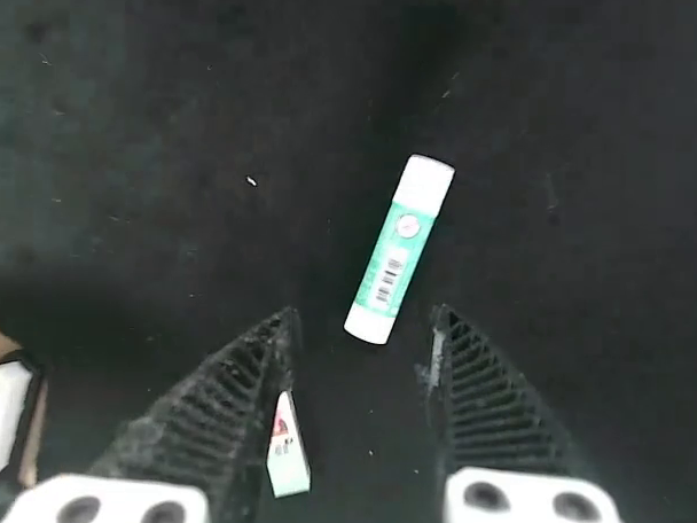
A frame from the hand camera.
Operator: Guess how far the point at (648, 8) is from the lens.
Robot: 225 mm
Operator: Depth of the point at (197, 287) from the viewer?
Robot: 241 mm
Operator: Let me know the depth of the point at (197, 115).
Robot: 230 mm
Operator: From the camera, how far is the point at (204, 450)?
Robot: 89 mm
